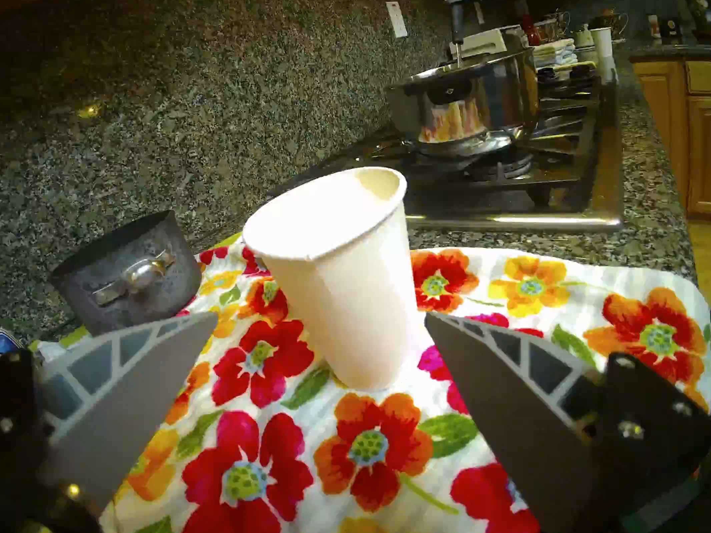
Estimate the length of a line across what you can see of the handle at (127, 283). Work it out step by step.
Real size ≈ 8.7 cm
Edges: (97, 304), (172, 254)
Apparent size = sqrt((172 - 97)^2 + (304 - 254)^2) = 90 px
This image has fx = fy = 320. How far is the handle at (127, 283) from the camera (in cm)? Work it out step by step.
Depth = focal length * real size / apparent size = 320 * 8.7 / 90 = 30.9 cm
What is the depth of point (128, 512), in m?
0.14
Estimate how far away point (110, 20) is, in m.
0.44
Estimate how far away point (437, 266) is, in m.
0.24
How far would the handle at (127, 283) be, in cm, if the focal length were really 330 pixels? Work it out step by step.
Depth = focal length * real size / apparent size = 330 * 8.7 / 90 = 31.9 cm
